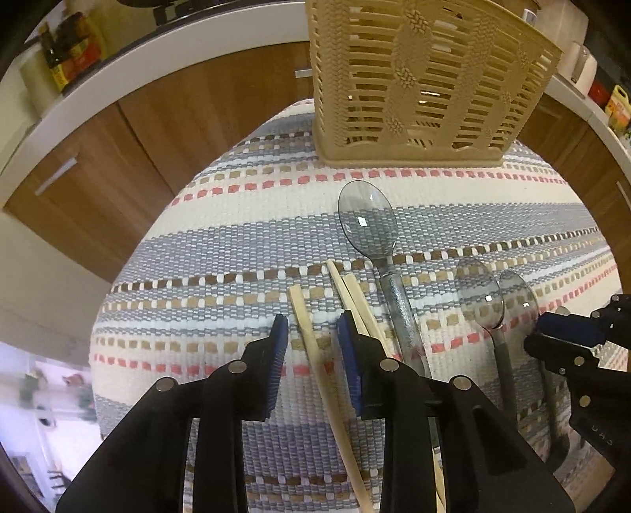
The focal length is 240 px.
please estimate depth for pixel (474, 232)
5.8 inches
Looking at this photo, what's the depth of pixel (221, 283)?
5.6 inches
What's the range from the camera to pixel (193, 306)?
5.4 inches
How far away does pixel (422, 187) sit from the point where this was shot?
6.5 inches
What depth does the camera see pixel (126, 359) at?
4.8 inches
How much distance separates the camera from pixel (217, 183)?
6.7 inches
